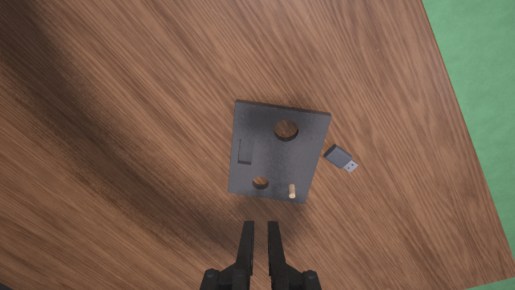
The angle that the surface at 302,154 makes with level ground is 0°.
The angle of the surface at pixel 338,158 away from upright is 90°.
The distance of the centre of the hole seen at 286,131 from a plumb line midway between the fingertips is 3.9 centimetres.
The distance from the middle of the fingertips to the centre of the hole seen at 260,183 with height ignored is 3.4 centimetres.
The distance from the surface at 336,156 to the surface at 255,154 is 8.4 centimetres.
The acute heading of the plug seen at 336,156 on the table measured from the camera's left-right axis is 36°.
